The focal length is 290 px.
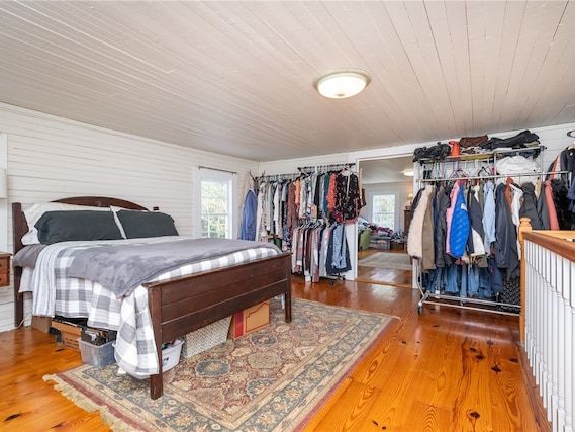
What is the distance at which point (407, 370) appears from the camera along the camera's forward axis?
2129 millimetres

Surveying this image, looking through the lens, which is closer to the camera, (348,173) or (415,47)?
(415,47)

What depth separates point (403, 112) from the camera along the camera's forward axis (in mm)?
3057

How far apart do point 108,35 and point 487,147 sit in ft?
12.5

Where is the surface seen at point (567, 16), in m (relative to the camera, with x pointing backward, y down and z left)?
(-1.59, -1.07, -1.51)

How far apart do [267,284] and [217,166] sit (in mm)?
2971

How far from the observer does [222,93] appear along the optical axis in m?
2.56

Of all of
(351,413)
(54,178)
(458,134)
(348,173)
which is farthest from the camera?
(348,173)

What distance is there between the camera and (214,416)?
163 centimetres

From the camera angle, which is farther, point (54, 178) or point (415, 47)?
point (54, 178)

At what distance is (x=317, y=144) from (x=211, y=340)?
3079 millimetres

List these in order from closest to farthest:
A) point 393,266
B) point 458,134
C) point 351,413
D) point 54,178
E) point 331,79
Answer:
1. point 351,413
2. point 331,79
3. point 54,178
4. point 458,134
5. point 393,266

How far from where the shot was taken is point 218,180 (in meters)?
5.18

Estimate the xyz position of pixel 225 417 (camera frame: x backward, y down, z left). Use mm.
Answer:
(-1623, 1115, 342)

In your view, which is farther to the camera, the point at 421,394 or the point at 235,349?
the point at 235,349

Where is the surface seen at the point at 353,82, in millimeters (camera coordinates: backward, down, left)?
(-2229, -1013, -498)

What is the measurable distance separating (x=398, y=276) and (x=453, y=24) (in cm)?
419

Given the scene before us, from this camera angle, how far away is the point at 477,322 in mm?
3090

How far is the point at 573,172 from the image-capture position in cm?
285

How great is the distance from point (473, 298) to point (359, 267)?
8.97ft

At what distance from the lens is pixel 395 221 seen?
972cm

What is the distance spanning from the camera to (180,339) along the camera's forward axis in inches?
87.9

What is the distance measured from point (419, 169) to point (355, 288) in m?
1.99
